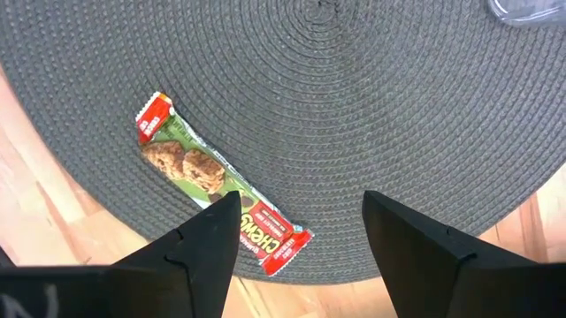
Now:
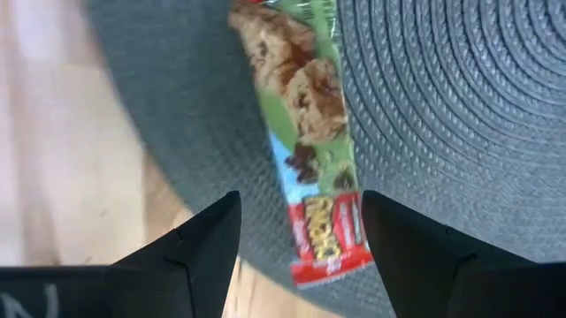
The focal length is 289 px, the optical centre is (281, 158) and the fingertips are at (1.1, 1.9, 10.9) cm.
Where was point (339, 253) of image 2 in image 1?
[278, 242]
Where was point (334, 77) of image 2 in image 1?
[202, 154]
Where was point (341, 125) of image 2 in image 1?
[222, 174]
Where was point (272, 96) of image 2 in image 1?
[180, 180]
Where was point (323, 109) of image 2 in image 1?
[208, 172]
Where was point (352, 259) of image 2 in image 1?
[296, 242]
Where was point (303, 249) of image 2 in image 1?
[255, 251]
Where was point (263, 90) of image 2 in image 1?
[174, 180]
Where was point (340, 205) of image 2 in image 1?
[256, 215]
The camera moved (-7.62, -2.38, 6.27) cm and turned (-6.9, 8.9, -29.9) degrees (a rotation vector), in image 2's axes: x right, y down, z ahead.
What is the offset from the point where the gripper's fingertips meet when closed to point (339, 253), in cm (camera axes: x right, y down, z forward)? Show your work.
Match in image 1: (278, 242)
Lens distortion: small
With the camera's turn undone = (278, 242) rotated by (6.9, -8.9, 29.9) degrees = (202, 184)
Shift in x = 202 − 339 = -137 px
Pixels from centre = 202 − 281 = -79 px
Depth = (focal length × move right − pixels from centre × move ahead) / shift = (289 × (-7.62) − (-79) × 6.27) / (-137) = (-2202.18 − (-495.33)) / (-137) = -1706.85 / (-137) = 12.5 cm
Right of the camera = (x − centre x) × depth / focal length = (339 − 281) × 12.5 / 289 = 2.5 cm
Down from the camera = (y − centre y) × depth / focal length = (253 − 158) × 12.5 / 289 = 4.1 cm
Offset = (right, down, depth) − fingertips = (2.5, 4.1, 12.5) − (1.1, 1.9, 10.9) = (1.4, 2.2, 1.6) cm
Between the fingers? no
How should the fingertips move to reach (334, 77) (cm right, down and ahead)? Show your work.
Match in image 1: (202, 154)
Lens distortion: small
With the camera's turn undone = (202, 154) rotated by (6.9, -8.9, 29.9) degrees = (174, 65)
Shift in x = 174 − 334 = -160 px
Pixels from centre = 174 − 281 = -107 px
Depth = (focal length × move right − pixels from centre × move ahead) / shift = (289 × (-7.62) − (-107) × 6.27) / (-160) = (-2202.18 − (-670.89)) / (-160) = -1531.29 / (-160) = 9.6 cm
Right of the camera = (x − centre x) × depth / focal length = (334 − 281) × 9.6 / 289 = 1.8 cm
Down from the camera = (y − centre y) × depth / focal length = (77 − 158) × 9.6 / 289 = -2.7 cm
Offset = (right, down, depth) − fingertips = (1.8, -2.7, 9.6) − (1.1, 1.9, 10.9) = (0.7, -4.6, -1.3) cm
Between the fingers? no
